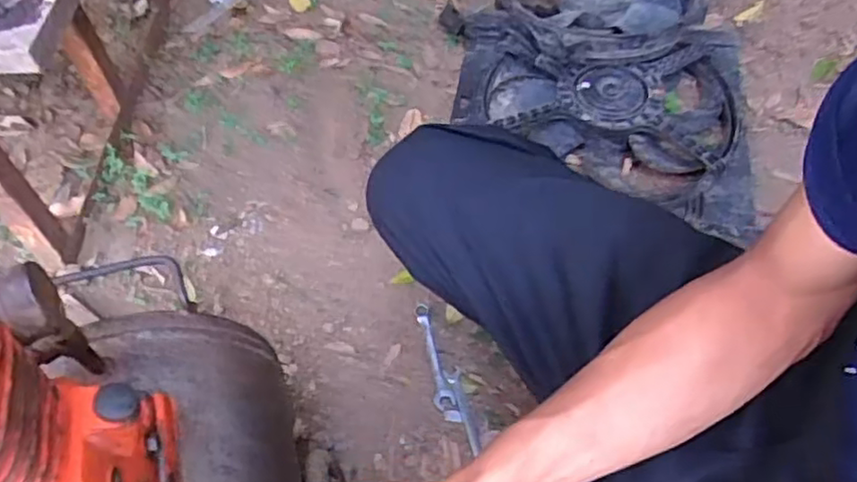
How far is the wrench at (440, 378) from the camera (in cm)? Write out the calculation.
Edges: (417, 305), (452, 422)
Real size across the view ≈ 15.6 cm
Apparent size = √((452 − 417)² + (422 − 305)²) = 122 px
Focal length ≈ 670 px
Depth = focal length × real size ÷ apparent size = 670 × 15.6 ÷ 122 = 85.7 cm
